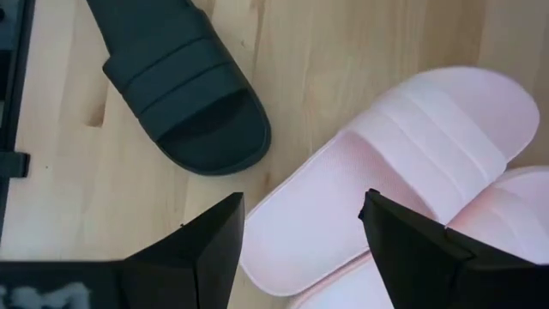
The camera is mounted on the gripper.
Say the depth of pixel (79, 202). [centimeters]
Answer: Its depth is about 27.2 cm.
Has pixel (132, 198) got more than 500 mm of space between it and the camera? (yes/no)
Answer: No
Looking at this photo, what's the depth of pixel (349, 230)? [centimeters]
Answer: Around 21.2 cm.
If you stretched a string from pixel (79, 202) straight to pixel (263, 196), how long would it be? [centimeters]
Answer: My estimate is 18.6 cm.
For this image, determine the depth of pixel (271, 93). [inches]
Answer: Around 9.9 in.
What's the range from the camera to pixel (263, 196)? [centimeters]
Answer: I'd say 24.9 cm.
